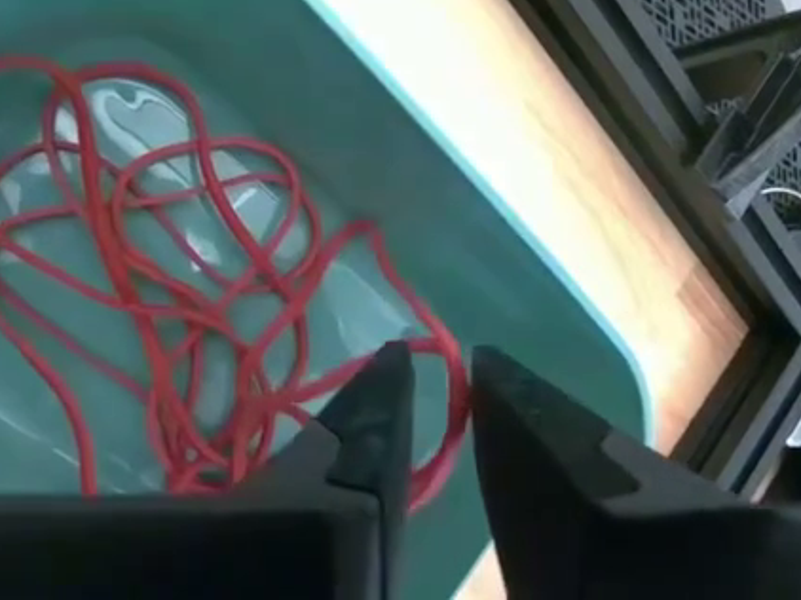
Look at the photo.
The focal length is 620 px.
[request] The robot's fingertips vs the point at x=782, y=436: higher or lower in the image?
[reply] Higher
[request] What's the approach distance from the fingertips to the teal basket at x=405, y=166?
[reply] ~1in
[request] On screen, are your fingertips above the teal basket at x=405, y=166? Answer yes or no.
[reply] No
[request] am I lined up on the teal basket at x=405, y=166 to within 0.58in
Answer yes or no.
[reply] No
